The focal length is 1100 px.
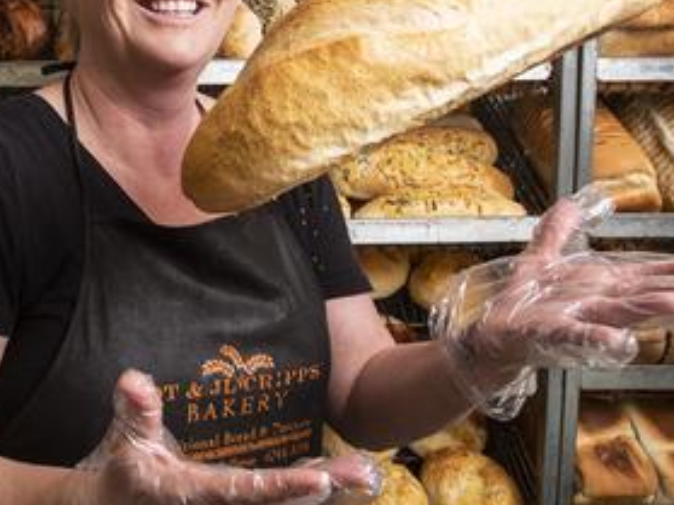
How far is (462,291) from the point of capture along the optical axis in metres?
1.48

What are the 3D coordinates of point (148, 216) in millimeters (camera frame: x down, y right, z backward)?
(-50, -264, -1525)

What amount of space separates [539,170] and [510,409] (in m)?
1.10

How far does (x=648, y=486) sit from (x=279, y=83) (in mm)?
1631

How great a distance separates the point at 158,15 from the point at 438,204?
1118mm

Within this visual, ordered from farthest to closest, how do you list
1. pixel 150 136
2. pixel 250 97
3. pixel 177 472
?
1. pixel 150 136
2. pixel 250 97
3. pixel 177 472

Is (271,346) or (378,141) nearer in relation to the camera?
(378,141)

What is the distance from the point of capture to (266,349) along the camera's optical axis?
1.57 meters

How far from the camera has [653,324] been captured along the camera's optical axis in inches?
50.6

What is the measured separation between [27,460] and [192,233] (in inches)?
15.0

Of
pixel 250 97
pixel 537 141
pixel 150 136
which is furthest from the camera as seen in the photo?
pixel 537 141

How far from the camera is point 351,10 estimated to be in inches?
53.5

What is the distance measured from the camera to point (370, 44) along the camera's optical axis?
51.9 inches

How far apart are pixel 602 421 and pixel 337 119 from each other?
1590mm

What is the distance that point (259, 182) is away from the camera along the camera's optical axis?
130 centimetres

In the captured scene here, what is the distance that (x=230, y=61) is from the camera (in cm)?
224

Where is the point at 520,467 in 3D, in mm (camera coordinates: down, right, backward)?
(500, 423, -2669)

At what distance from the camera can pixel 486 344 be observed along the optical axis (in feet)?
4.59

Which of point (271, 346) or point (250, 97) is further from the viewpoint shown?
point (271, 346)

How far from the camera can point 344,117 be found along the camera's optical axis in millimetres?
1306

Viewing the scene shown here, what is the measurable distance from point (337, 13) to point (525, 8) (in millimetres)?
226

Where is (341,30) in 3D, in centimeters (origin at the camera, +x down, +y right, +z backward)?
(-27, 1, -134)

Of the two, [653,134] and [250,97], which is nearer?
[250,97]
